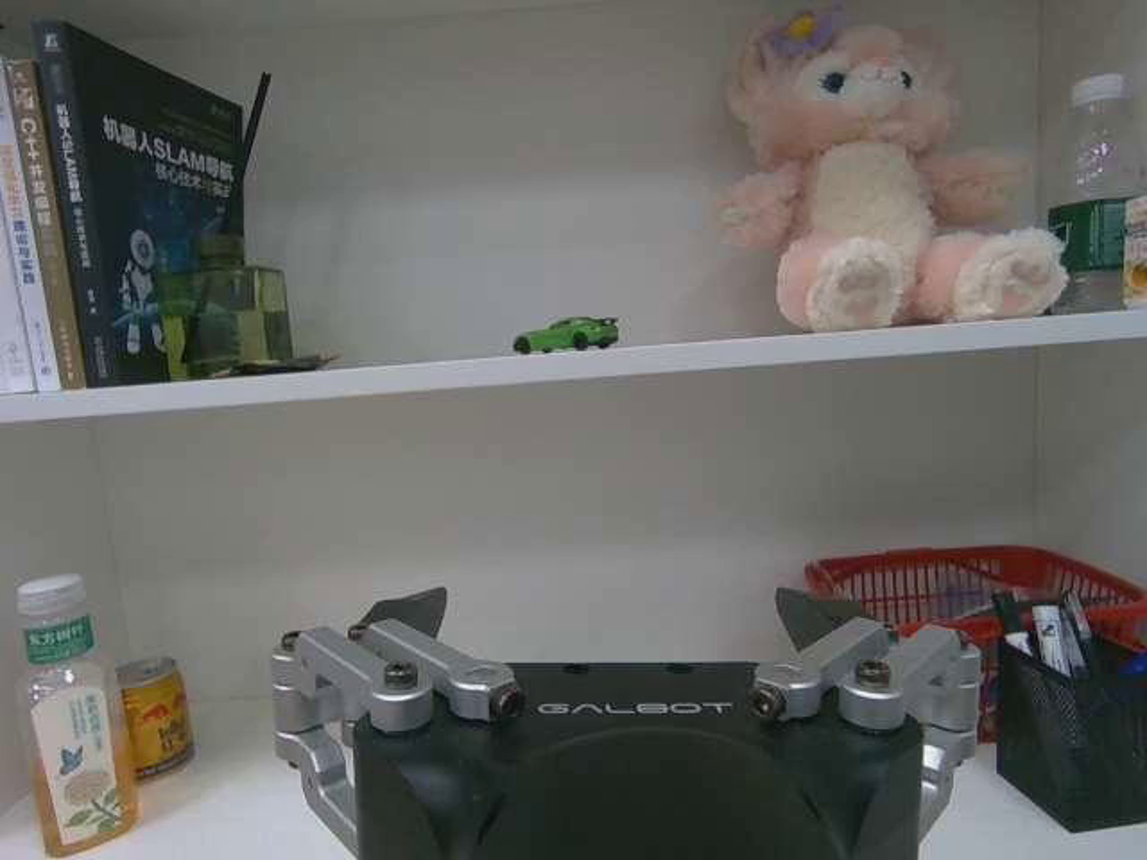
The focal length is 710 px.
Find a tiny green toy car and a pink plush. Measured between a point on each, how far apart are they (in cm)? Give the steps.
Tiny green toy car: pixel (579, 332), depth: about 50.8 cm
Pink plush: pixel (846, 111), depth: about 55.3 cm
Difference in the image plane: about 27.8 cm
Depth difference = 55.3 - 50.8 = 4.5 cm
Distance = sqrt(difference in the image plane^2 + depth difference^2) = sqrt(27.8^2 + 4.5^2) = 28.2 cm
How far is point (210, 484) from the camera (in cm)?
72.7
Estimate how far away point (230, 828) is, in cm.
54.7
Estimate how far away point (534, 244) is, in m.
0.689
